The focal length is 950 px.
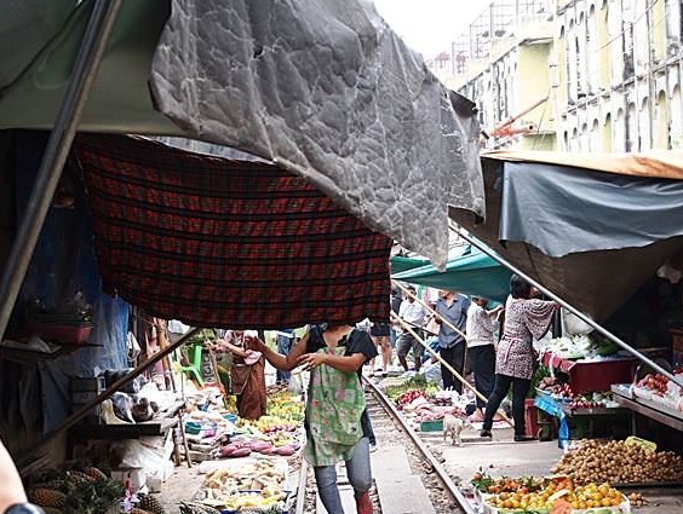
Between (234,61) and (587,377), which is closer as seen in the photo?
(234,61)

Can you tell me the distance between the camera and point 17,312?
6622 millimetres

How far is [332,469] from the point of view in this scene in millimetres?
7358

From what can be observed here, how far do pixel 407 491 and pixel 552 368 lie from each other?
265 cm

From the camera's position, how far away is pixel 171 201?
653 cm

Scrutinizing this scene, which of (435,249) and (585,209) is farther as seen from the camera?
(585,209)

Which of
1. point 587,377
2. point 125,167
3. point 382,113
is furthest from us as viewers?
point 587,377

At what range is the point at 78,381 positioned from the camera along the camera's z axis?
837 centimetres

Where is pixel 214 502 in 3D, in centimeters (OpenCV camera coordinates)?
(-126, 244, 939)

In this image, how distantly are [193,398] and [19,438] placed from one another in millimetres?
8750

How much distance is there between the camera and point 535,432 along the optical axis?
1327 cm

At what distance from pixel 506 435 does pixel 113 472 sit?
6.61 meters

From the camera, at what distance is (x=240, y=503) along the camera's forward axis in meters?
9.41

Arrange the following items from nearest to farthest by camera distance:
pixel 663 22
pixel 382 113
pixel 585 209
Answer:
pixel 382 113 < pixel 585 209 < pixel 663 22

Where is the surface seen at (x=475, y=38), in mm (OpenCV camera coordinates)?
(5985, -9785, 42602)

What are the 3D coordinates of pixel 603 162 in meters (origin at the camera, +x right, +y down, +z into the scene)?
(2.04, -0.73, 7.35)

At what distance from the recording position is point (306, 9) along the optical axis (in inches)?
142

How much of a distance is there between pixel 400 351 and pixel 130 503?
1592 centimetres

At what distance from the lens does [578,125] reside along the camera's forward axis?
27387 mm

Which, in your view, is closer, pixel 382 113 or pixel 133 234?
pixel 382 113

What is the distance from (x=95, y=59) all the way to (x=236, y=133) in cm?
50

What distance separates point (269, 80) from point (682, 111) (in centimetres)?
1869

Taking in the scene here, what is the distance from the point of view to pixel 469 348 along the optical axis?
14873 millimetres
